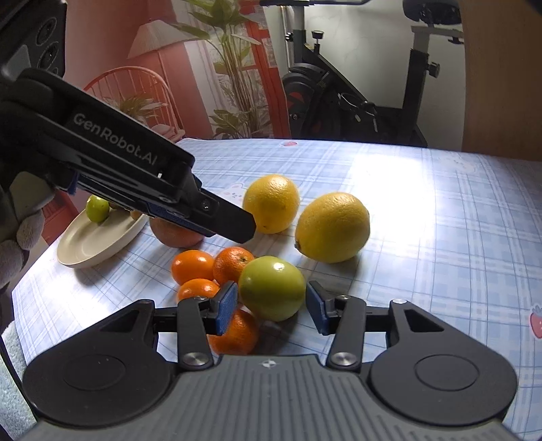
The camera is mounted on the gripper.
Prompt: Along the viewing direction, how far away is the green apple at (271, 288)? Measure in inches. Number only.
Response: 6

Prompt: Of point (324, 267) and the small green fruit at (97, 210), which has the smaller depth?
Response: point (324, 267)

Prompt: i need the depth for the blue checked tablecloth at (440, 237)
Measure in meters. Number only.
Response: 0.20

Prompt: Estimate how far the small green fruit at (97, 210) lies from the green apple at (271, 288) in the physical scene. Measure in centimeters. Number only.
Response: 36

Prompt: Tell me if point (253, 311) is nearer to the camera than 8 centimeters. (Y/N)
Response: N

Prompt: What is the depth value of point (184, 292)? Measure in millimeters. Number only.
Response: 180

